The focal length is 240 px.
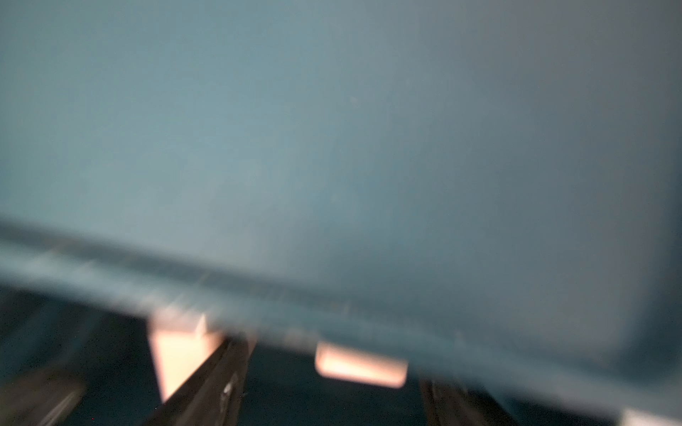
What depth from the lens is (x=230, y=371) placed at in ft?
0.266

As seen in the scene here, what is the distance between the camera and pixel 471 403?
0.207 ft

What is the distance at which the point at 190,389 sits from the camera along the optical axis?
0.066m

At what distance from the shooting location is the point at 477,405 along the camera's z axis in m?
0.062

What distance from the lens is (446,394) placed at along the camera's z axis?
0.252 ft

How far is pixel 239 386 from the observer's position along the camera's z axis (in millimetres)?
92

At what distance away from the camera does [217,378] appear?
73 millimetres

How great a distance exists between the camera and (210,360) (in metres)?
0.077

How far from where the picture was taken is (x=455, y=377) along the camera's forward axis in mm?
70
